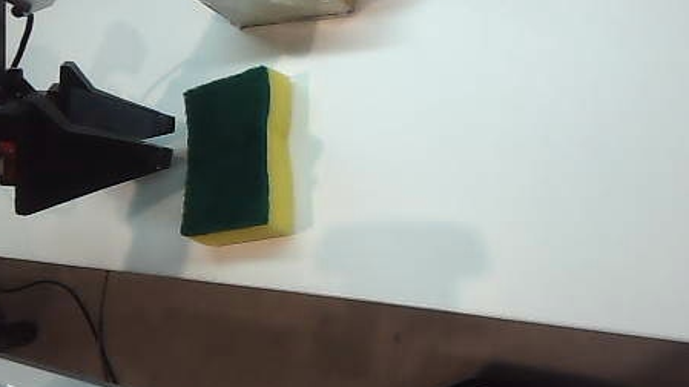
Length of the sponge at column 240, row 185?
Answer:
10.6 cm
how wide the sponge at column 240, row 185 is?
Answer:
6.9 cm
